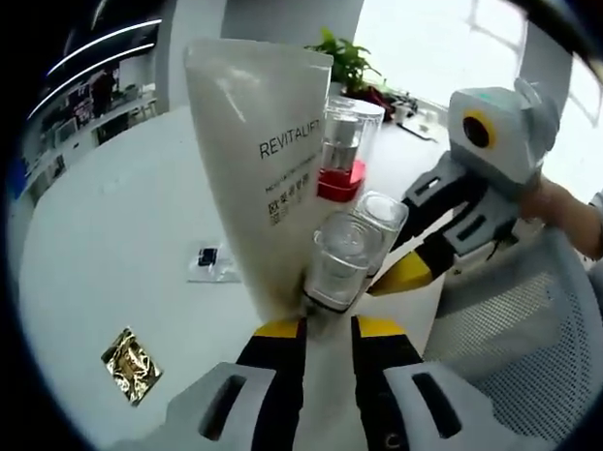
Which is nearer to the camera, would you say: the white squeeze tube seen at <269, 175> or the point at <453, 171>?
white squeeze tube seen at <269, 175>
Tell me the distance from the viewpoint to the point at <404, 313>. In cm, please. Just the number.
17.9
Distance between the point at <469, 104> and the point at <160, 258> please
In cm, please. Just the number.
31.8
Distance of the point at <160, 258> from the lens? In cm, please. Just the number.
20.1
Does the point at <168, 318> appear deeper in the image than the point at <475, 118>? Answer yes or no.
Yes
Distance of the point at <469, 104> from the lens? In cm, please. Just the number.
7.7
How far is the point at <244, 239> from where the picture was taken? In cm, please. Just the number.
6.3
